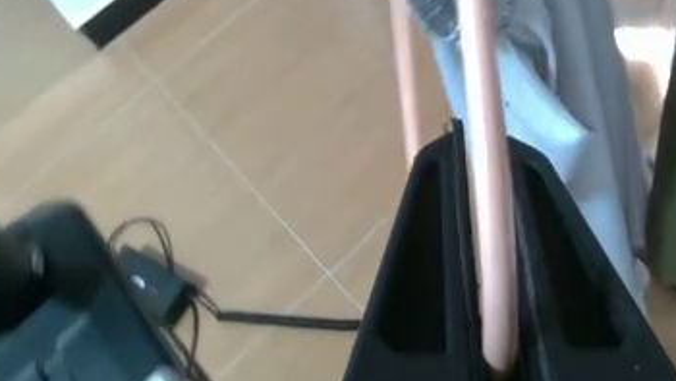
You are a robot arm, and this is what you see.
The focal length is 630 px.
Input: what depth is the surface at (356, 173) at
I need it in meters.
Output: From the look of it, the surface at (356, 173) is 1.34m from the camera.
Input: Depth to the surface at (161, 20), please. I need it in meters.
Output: Relative to the camera, the surface at (161, 20) sits at a depth of 1.79m.
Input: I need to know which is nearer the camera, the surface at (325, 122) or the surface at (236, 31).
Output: The surface at (325, 122) and the surface at (236, 31) differ in depth, and the closer of them is the surface at (325, 122).
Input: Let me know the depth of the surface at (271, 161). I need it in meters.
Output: The depth of the surface at (271, 161) is 1.45m.
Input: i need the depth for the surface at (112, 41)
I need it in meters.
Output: The distance between the lens and the surface at (112, 41) is 1.85m.
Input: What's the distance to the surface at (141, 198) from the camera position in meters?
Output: Along the camera's viewing axis, the surface at (141, 198) is 1.56m out.
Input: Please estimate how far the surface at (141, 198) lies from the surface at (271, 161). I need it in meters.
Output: Measured point to point, the surface at (141, 198) and the surface at (271, 161) are 0.34m apart.
